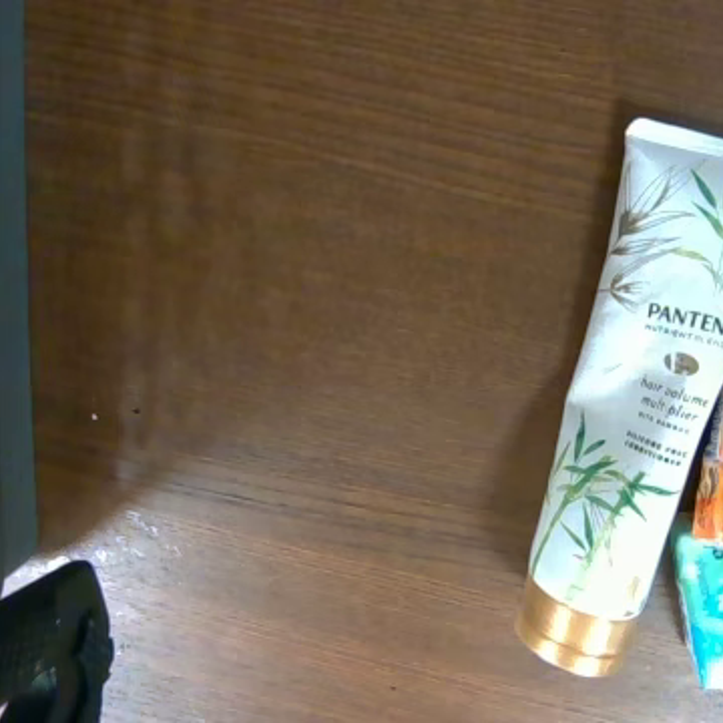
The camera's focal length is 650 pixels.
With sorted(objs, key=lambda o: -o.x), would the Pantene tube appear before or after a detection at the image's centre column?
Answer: before
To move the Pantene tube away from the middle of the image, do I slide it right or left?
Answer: right
